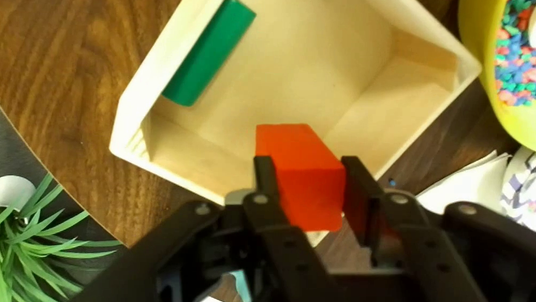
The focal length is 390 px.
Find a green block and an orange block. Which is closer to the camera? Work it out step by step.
Green block: at (210, 51), depth ≈ 19.8 cm
Orange block: at (303, 180), depth ≈ 15.6 cm
Comparison: 15.6 < 19.8
Answer: orange block
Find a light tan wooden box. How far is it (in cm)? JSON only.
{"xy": [176, 41], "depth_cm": 17.0}
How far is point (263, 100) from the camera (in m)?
0.249
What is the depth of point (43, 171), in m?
0.925
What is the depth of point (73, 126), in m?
0.234
